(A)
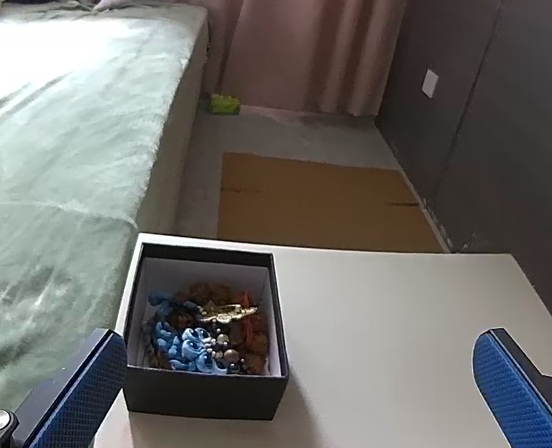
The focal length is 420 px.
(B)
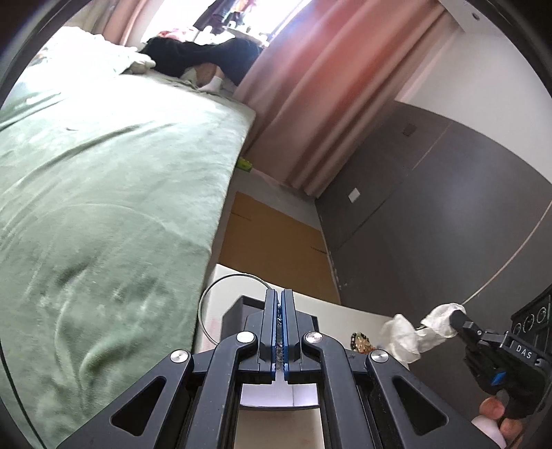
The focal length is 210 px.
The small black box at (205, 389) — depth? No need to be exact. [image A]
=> 24 cm
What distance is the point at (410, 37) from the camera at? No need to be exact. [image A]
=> 151 cm
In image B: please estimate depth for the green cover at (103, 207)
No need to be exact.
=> 24 cm
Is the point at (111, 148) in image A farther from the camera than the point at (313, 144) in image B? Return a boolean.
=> False
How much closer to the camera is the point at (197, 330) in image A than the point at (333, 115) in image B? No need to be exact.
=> 102 cm
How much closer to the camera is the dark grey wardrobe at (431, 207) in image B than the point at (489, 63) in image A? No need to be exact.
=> 22 cm
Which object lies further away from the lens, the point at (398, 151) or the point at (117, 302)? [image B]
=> The point at (398, 151)
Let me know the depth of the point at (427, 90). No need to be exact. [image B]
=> 98 cm
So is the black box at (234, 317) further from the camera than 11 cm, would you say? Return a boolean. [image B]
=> True
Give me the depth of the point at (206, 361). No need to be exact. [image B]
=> 7 cm
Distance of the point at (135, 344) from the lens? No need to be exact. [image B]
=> 16 cm
